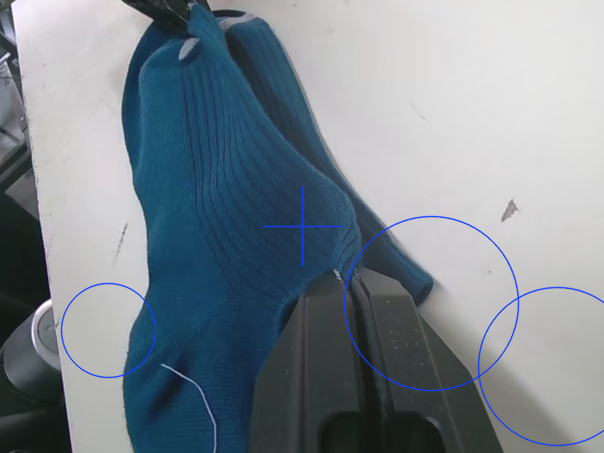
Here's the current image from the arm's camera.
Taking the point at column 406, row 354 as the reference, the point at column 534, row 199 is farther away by 5.0 centimeters.
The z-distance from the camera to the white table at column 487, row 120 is 12.9 centimeters.
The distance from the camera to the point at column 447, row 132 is 13.3 centimeters.
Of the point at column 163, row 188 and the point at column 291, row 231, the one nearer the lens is the point at column 291, row 231.
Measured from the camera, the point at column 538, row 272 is 10.5 centimeters away.
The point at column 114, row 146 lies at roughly 22.0 centimeters from the camera.
